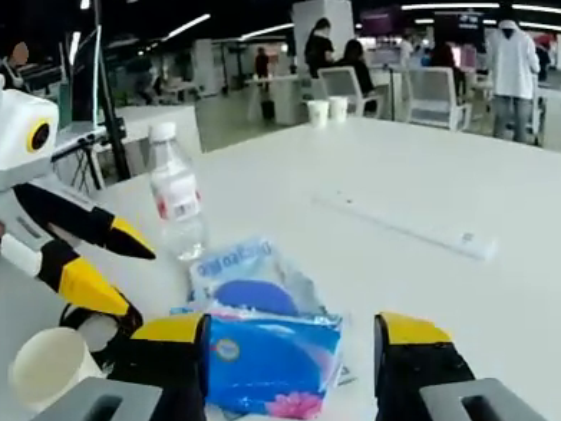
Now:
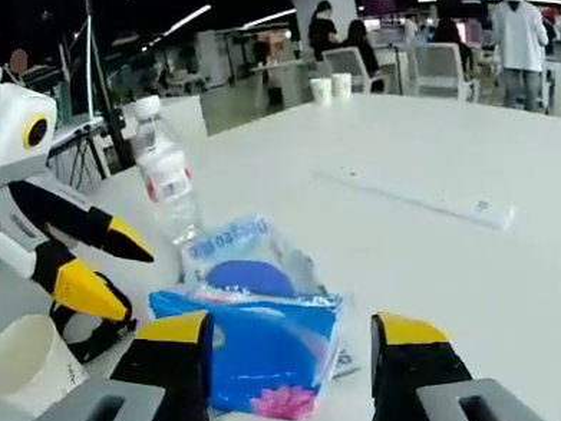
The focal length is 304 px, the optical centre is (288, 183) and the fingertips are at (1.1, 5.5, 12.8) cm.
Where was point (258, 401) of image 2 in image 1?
[273, 404]
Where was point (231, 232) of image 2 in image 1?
[238, 253]
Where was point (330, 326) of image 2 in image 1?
[335, 342]
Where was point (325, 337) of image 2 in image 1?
[329, 351]
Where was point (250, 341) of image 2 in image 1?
[263, 353]
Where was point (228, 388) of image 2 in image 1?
[245, 393]
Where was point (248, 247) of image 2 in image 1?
[254, 268]
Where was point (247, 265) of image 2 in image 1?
[253, 284]
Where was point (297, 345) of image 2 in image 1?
[304, 357]
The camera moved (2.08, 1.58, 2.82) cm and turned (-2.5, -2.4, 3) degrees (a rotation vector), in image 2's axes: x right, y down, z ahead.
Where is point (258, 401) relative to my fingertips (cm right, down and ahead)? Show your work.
In image 1: (273, 404)
Lens distortion: too large to triangulate
Depth ≈ 13.4 cm
Right of the camera ≈ -1.6 cm
Down from the camera ≈ 11.9 cm
Offset = (right, down, depth) − fingertips = (-1.6, 11.9, 13.4) − (1.1, 5.5, 12.8) = (-2.7, 6.4, 0.6) cm
Between the fingers? no
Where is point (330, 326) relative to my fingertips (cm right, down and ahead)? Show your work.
In image 1: (335, 342)
Lens distortion: too large to triangulate
Depth ≈ 15.4 cm
Right of the camera ≈ 2.3 cm
Down from the camera ≈ 7.9 cm
Offset = (right, down, depth) − fingertips = (2.3, 7.9, 15.4) − (1.1, 5.5, 12.8) = (1.2, 2.4, 2.6) cm
Between the fingers? no
